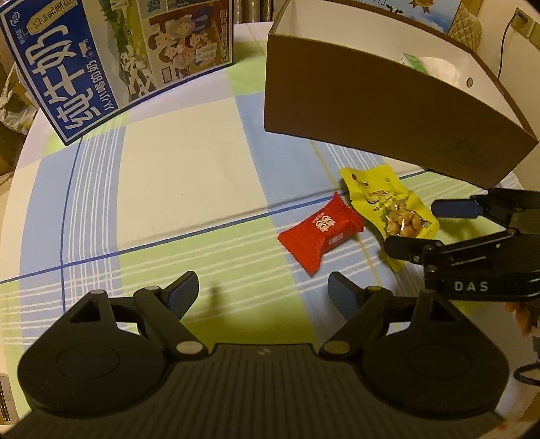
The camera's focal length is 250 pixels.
Guess how far the tablecloth at 186,169 is from the lens.
Options: 406 mm | 246 mm
Answer: 246 mm
Guess how far the red candy packet at 321,233 is from the lens.
Options: 611 mm | 194 mm | 344 mm | 1085 mm
Answer: 194 mm
Guess how far pixel 318,283 is from the lens.
Options: 198 mm | 333 mm | 118 mm | 70 mm
Answer: 198 mm
Guess how far the blue milk carton at 84,68 is from the lens.
Options: 198 mm | 428 mm
Answer: 198 mm
Guess how far the yellow packet at 388,203 is from the lens.
Options: 221 mm | 1030 mm | 477 mm | 102 mm
Answer: 221 mm
